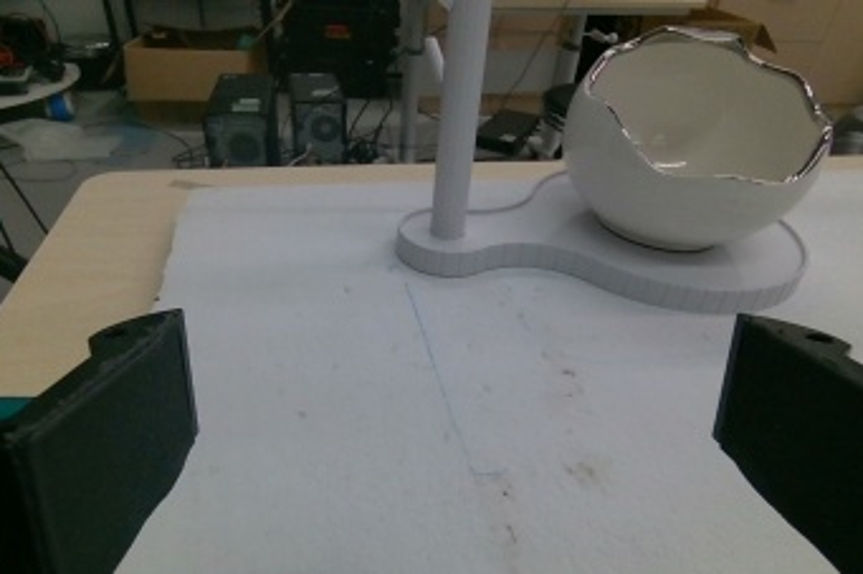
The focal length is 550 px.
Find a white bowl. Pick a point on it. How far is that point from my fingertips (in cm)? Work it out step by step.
Where the fingertips would meet: at (446, 339), depth ≈ 11.4 cm
White bowl: at (699, 127), depth ≈ 35.6 cm
Forward = object depth - fingertip depth = 35.6 - 11.4 = 24.2 cm
Right of the fingertips ≈ 18.6 cm
Down from the fingertips ≈ -12.2 cm
Total distance = √(forward² + right² + down²) = √(24.2² + 18.6² + (-12.2)²) = 32.9 cm
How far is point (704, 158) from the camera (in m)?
0.356
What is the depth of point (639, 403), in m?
0.241
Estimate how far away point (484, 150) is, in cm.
225.0
